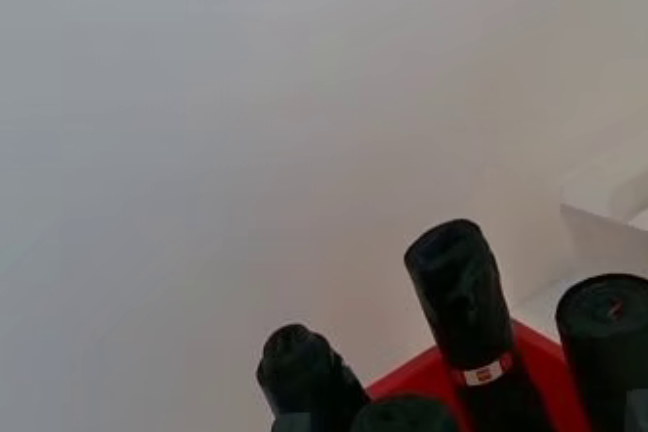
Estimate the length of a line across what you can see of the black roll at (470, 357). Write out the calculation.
Actual size ≈ 3.8 cm
Edge pixels: (447, 367), (512, 341)
Size in the image = sqrt((512 - 447)^2 + (367 - 341)^2) = 70 px
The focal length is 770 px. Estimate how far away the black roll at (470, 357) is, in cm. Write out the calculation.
Distance = focal length * actual size / size in the image = 770 * 3.8 / 70 = 41.8 cm
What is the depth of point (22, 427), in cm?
46.0
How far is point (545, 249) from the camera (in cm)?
64.1
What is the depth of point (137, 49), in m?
0.452
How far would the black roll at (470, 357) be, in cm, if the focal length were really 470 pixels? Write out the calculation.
Distance = focal length * actual size / size in the image = 470 * 3.8 / 70 = 25.5 cm
